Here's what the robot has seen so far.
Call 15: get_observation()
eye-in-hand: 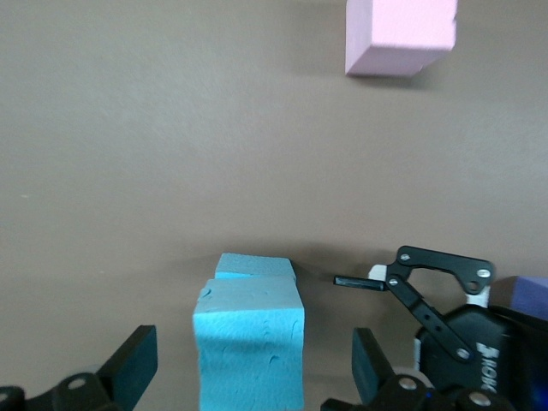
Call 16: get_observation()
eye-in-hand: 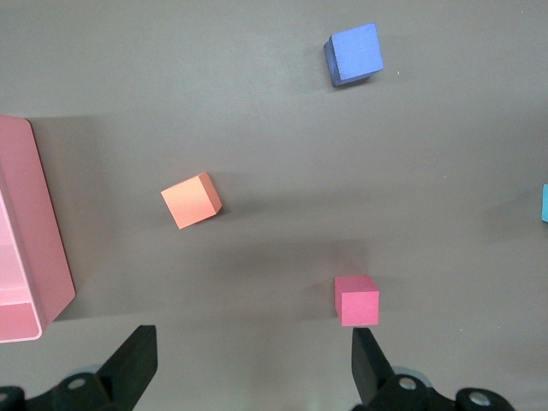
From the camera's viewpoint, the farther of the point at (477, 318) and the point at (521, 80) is the point at (477, 318).
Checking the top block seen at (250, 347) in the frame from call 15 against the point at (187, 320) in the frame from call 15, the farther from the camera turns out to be the point at (187, 320) in the frame from call 15.
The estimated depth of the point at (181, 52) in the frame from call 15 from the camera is 10.6 inches.
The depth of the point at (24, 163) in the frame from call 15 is 10.5 inches.
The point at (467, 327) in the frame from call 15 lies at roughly 7.8 inches from the camera.
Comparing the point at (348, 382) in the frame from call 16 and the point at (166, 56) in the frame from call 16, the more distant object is the point at (348, 382) in the frame from call 16.
